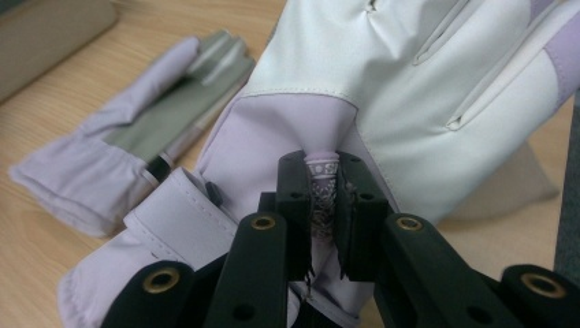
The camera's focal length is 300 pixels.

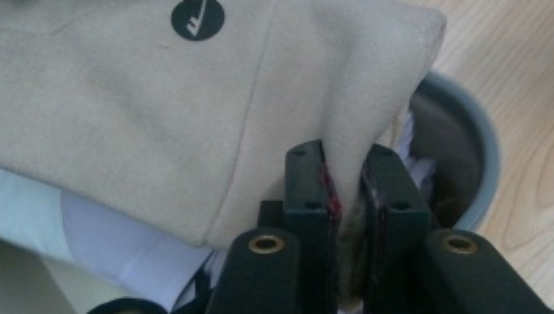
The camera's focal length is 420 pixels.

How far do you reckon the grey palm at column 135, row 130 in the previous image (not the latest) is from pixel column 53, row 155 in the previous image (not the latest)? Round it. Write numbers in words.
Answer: Seven centimetres.
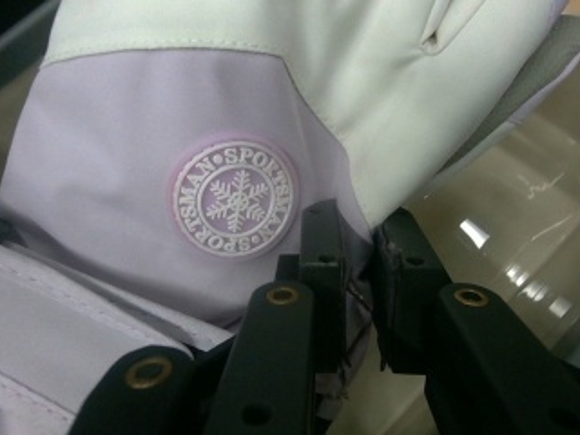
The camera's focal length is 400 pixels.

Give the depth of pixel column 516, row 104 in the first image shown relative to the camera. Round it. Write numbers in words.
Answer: Twelve centimetres.
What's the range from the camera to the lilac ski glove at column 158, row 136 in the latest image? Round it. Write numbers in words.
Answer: Nine centimetres.
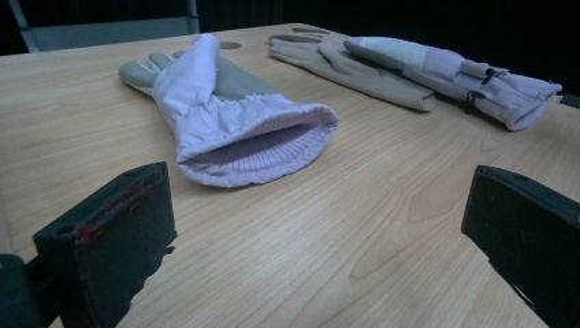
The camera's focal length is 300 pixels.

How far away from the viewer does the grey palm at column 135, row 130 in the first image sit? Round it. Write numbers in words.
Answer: Twenty-six centimetres.
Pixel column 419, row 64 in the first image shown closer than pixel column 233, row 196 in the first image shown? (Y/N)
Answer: Y.
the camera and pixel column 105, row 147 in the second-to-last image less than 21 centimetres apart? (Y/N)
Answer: Y.
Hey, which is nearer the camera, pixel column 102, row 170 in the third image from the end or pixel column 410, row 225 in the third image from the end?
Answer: Pixel column 410, row 225 in the third image from the end.
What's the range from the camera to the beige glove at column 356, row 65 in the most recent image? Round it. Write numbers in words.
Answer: Thirty-eight centimetres.
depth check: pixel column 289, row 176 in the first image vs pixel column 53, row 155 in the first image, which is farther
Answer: Pixel column 53, row 155 in the first image.
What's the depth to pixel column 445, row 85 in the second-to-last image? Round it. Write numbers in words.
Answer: Nine centimetres.
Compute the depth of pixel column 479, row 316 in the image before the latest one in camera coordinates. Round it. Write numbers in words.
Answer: Six centimetres.
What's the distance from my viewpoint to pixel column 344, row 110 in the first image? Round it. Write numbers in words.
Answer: Ten centimetres.
